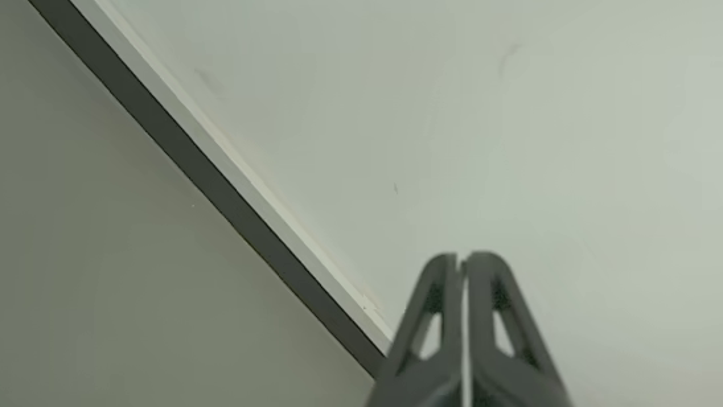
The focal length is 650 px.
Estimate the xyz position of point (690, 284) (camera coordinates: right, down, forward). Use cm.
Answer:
(34.6, 8.5, 63.6)

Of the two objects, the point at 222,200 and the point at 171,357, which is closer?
the point at 171,357

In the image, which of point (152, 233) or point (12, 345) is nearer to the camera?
point (12, 345)

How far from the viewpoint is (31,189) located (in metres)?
0.589

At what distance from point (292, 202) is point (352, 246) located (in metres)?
0.082

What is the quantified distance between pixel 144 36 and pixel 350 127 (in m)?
0.215

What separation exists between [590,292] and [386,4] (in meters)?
0.370

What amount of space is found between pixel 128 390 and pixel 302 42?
0.346 metres

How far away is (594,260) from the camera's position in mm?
653

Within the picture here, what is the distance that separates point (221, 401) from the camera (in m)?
0.651

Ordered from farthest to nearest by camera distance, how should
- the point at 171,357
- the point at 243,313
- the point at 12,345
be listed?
the point at 243,313 → the point at 171,357 → the point at 12,345

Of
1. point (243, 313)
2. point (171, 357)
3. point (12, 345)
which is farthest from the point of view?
point (243, 313)

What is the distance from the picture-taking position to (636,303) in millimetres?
668

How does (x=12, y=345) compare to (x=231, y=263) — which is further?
(x=231, y=263)

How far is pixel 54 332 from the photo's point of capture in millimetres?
554

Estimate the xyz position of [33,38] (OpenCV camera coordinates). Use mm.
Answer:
(-307, -156, 652)

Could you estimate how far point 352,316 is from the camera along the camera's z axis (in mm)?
777

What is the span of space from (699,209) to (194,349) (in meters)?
0.513

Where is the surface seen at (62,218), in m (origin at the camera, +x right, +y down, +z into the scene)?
(-0.260, 0.014, 0.601)

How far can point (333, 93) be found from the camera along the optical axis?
0.632m

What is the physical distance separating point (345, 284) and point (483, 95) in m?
0.291

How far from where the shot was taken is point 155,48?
2.158 ft

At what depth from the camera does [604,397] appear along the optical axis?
0.756m
